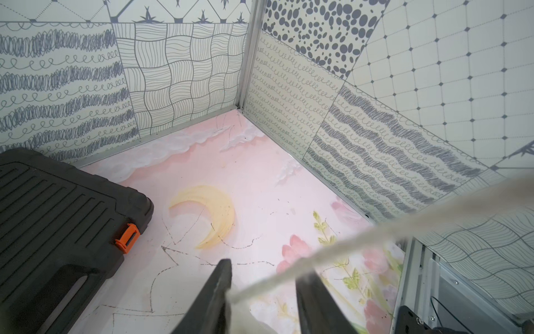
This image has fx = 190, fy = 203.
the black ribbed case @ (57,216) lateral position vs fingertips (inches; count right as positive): -12.8
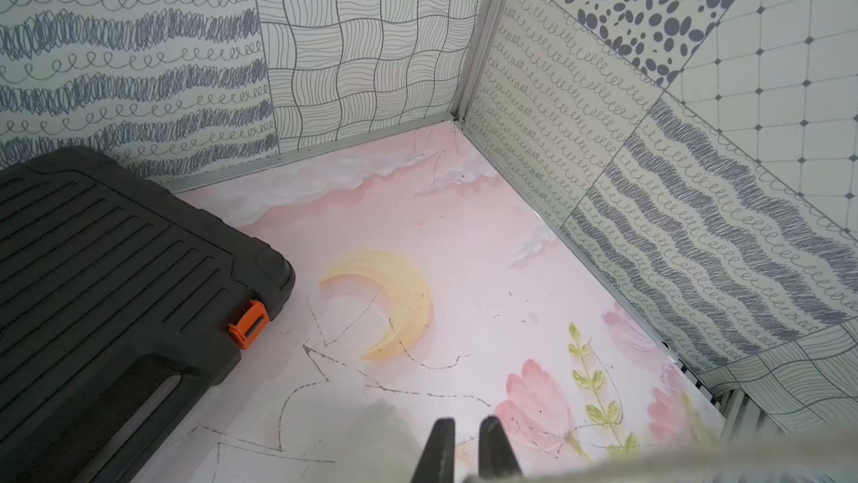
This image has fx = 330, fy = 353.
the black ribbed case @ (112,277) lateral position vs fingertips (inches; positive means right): -12.7
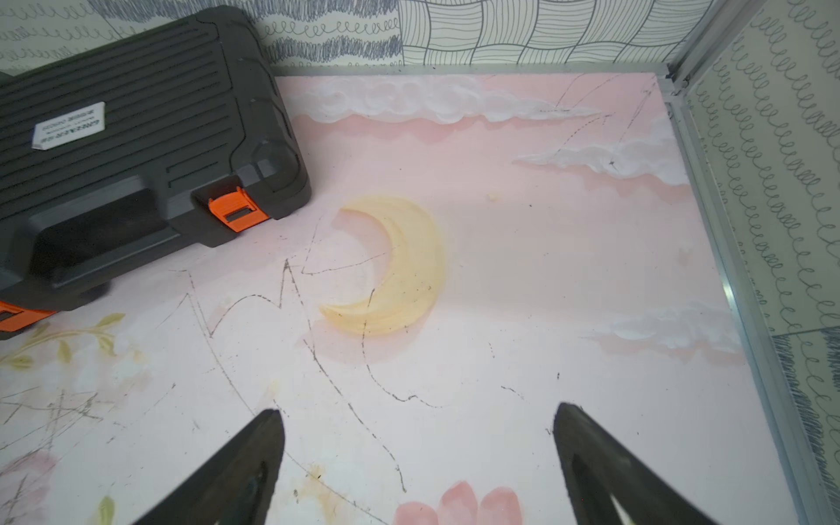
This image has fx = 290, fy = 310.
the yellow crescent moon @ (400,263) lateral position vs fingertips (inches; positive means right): -0.7
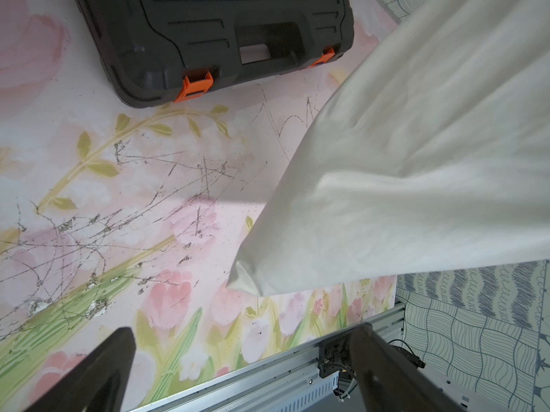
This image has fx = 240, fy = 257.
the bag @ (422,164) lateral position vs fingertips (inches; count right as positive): 4.4
